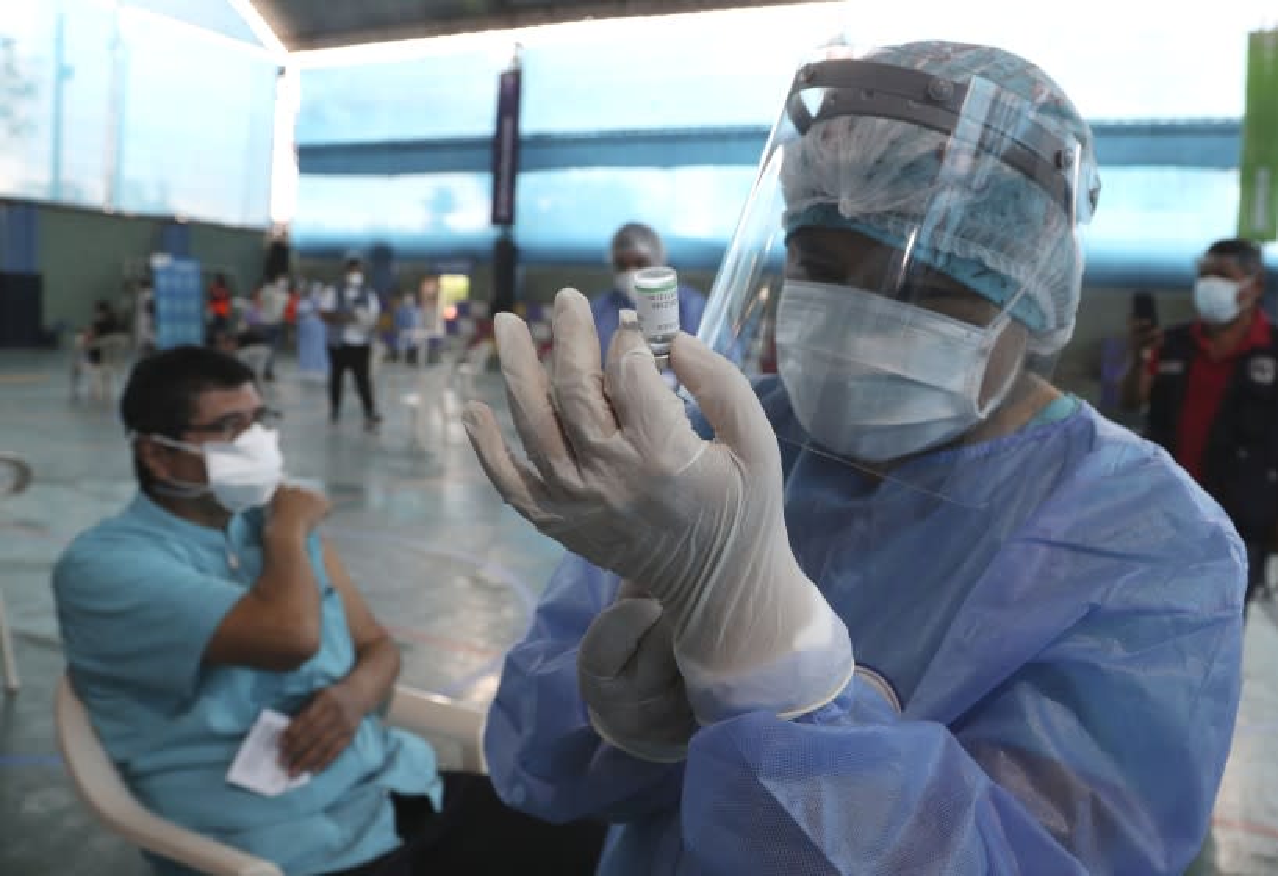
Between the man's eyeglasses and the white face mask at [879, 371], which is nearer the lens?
That would be the white face mask.
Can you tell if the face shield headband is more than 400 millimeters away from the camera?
Yes
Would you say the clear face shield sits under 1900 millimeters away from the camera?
Yes
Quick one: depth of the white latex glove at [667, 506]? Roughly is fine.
About 661 millimeters.
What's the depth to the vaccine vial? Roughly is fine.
Its depth is about 692 millimeters.
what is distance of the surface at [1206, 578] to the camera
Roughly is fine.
746 millimeters.
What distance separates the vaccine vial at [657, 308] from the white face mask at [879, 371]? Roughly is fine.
Around 192 millimeters.
